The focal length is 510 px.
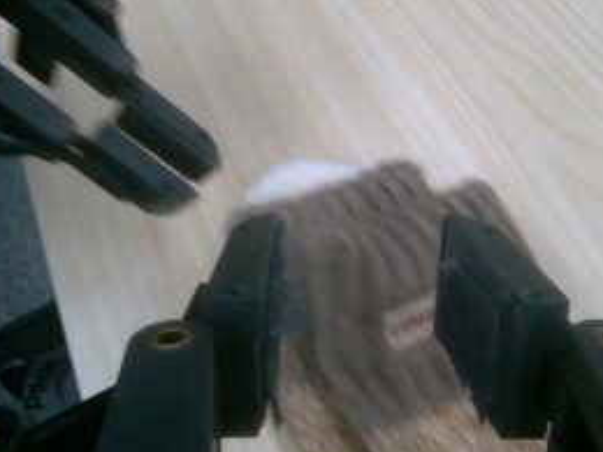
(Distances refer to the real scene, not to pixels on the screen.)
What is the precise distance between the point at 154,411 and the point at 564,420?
0.176ft

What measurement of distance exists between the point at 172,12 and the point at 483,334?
292mm

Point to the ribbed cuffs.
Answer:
(362, 249)

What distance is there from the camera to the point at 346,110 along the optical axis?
0.26 m

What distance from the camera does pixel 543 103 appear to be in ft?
0.81

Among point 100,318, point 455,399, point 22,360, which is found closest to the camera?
point 455,399

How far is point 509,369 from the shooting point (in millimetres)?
73

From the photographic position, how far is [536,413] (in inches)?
2.94

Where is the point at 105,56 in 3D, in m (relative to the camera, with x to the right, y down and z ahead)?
(-0.066, -0.057, 0.170)

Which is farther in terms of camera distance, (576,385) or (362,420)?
(362,420)

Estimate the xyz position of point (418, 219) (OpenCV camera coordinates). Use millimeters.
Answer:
(50, -3, 212)

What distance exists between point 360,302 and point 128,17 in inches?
9.22

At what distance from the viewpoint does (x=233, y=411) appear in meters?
0.07

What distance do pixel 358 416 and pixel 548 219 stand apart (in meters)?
0.12

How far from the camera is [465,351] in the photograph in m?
0.09

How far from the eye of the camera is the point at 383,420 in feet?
0.62

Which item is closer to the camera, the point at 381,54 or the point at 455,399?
the point at 455,399

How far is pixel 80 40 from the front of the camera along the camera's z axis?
16.7cm
